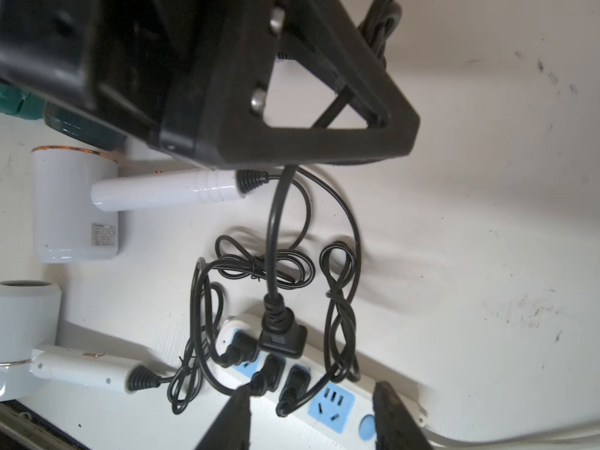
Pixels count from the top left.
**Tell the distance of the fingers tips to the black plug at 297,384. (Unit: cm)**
15.2 centimetres from the fingertips.

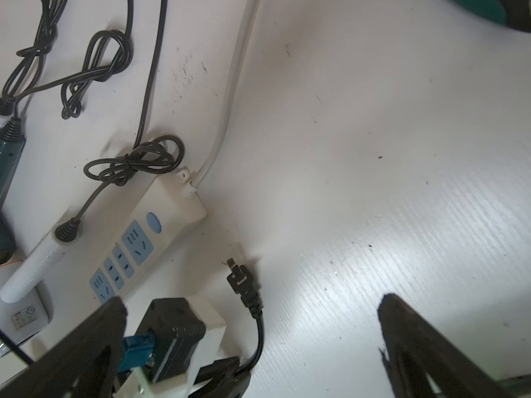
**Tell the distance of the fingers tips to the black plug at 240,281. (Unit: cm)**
13.7 centimetres from the fingertips.

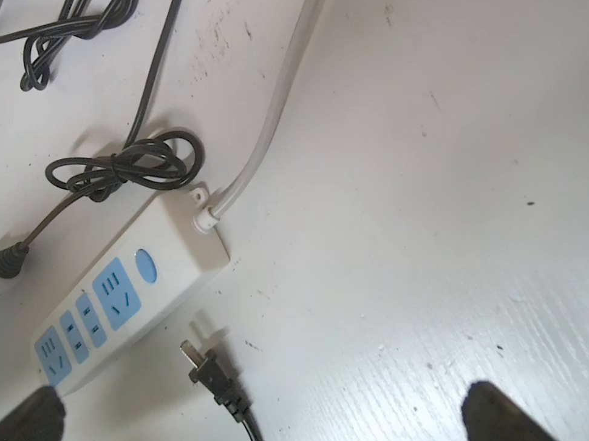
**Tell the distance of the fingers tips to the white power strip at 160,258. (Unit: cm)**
15.2 centimetres from the fingertips.

